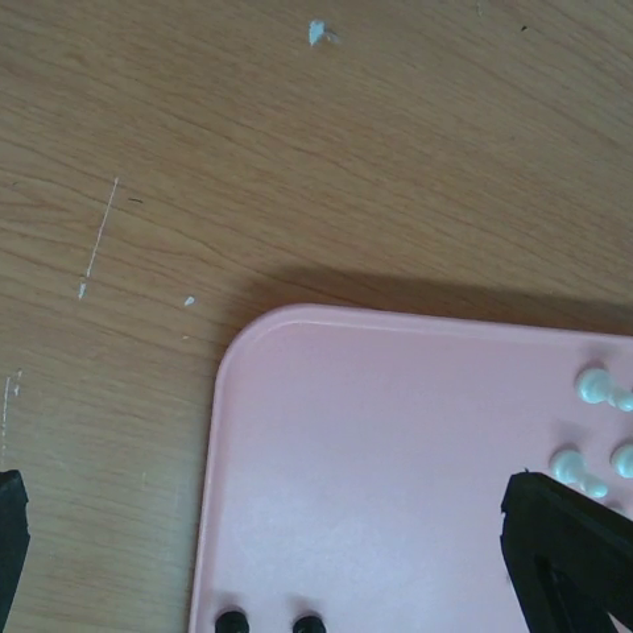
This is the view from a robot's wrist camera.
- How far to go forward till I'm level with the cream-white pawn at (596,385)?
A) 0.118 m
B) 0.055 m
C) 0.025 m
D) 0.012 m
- A) 0.118 m
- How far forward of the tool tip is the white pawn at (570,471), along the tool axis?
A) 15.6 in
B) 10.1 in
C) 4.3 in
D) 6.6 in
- C) 4.3 in
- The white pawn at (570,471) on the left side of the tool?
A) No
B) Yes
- A) No
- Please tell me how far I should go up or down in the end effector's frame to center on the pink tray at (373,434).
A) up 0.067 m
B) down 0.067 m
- B) down 0.067 m
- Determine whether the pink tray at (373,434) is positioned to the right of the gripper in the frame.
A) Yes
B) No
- A) Yes
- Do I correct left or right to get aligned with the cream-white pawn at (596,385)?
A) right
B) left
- A) right
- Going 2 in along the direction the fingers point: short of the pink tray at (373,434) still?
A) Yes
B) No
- A) Yes
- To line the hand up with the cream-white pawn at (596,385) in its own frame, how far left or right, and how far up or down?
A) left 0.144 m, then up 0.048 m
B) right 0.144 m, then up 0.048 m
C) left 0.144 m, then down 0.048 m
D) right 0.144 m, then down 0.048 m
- D) right 0.144 m, then down 0.048 m
